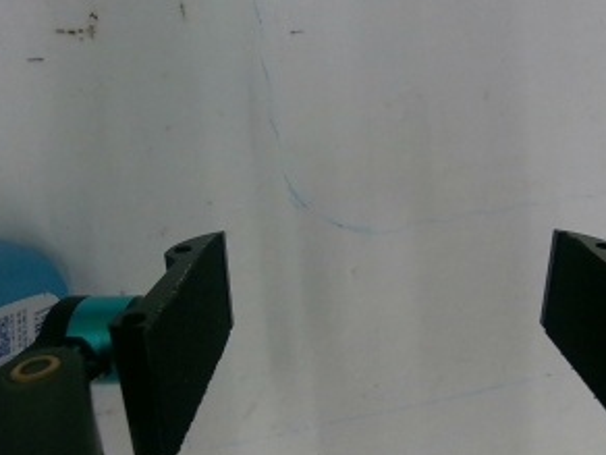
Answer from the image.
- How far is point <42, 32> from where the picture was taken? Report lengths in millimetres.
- 159 mm.
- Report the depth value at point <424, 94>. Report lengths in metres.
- 0.165 m.
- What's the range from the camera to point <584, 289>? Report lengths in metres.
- 0.084 m.
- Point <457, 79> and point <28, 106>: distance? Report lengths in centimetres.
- 15.2 cm.
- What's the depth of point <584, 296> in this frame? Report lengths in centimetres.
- 8.4 cm.
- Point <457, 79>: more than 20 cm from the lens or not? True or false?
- False.
